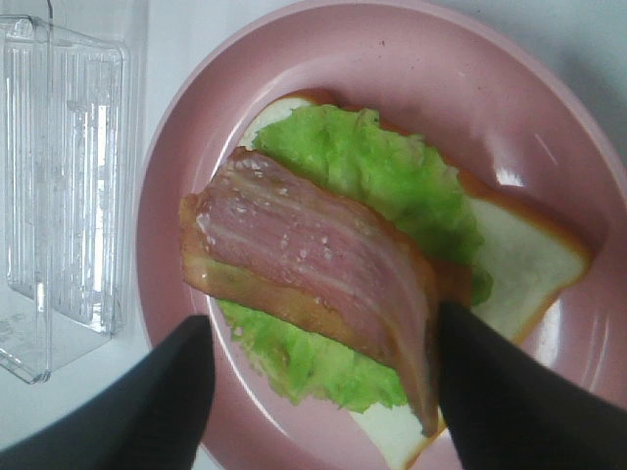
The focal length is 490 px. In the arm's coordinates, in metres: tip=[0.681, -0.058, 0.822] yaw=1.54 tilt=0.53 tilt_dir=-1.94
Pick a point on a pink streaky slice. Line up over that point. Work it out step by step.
Pink streaky slice: pixel (314, 259)
Going straight down, the gripper lands at: (412, 259)
Gap right in the picture ≈ -0.027 m
Gap up in the picture ≈ 0.004 m
Picture right, in the arm's axes = (cos(yaw), sin(yaw)) = (cos(1.54), sin(1.54)) = (0.031, 1.000)
Picture up, in the arm's axes = (-sin(yaw), cos(yaw)) = (-1.000, 0.031)
Move = gap right · picture right + gap up · picture up = -0.027 · (0.031, 1.000) + 0.004 · (-1.000, 0.031) = (-0.005, -0.027) m
Goal = tip + move = (0.681, -0.058) + (-0.005, -0.027) = (0.676, -0.085) m
Length of the move = √((-0.005)² + (-0.027)²) = 0.027 m
Lined up already (within 0.02 m)? 0.027 ≥ 0.02, so no
